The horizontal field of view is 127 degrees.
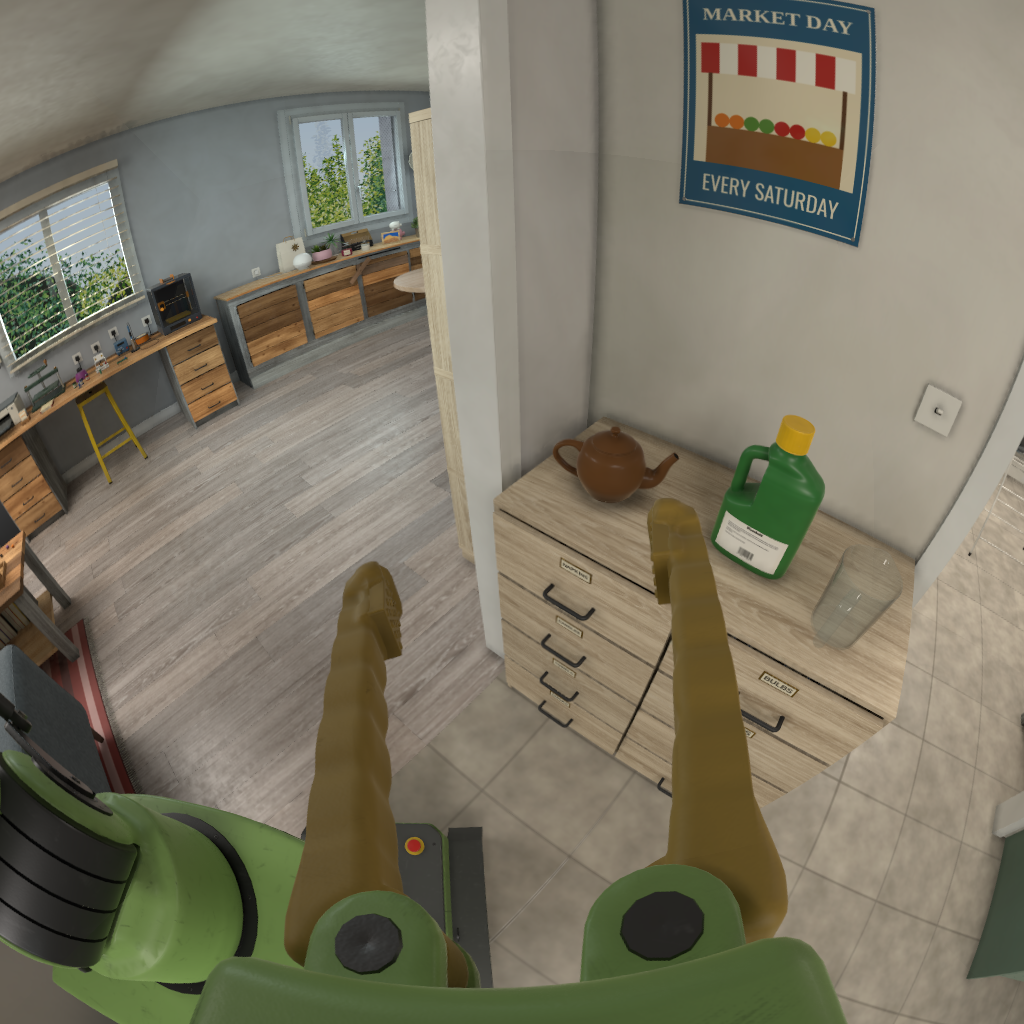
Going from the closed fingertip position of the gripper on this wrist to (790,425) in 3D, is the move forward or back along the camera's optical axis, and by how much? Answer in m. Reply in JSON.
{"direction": "forward", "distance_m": 0.428}

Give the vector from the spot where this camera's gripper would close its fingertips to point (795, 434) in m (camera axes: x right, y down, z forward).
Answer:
(0.420, -0.134, 0.420)

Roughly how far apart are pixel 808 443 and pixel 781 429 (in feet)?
0.16

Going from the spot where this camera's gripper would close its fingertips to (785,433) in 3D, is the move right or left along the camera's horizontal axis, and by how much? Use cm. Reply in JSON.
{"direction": "right", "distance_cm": 41.1}

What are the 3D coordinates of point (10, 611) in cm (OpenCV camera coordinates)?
(-252.4, 50.1, 128.4)

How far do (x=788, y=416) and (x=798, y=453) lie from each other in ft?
0.20

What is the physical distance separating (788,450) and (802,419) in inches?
2.40

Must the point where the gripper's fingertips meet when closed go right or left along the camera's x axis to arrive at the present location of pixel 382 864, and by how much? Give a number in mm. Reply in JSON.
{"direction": "left", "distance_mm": 23}

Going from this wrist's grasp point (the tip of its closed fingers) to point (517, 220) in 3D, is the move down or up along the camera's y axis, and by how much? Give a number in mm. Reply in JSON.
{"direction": "up", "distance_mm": 532}

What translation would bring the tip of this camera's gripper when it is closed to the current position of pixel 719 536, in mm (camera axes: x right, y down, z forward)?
(375, 26, 611)

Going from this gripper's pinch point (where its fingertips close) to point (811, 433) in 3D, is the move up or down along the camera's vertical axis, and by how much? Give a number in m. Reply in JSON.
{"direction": "up", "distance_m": 0.136}

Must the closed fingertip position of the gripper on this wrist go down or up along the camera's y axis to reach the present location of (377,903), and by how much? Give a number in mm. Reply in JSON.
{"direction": "down", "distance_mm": 33}

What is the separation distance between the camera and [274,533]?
81.39 inches

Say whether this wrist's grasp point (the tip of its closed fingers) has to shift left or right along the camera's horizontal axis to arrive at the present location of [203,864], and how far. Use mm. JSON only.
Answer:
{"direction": "left", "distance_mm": 269}

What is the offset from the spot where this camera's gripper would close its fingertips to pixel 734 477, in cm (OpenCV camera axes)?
(38.3, -7.8, 56.3)

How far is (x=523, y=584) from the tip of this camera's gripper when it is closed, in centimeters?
84.3

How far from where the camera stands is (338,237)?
11.991 ft

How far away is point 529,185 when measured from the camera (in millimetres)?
679

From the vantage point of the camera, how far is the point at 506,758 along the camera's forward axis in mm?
1284

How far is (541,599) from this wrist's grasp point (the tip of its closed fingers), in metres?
0.84
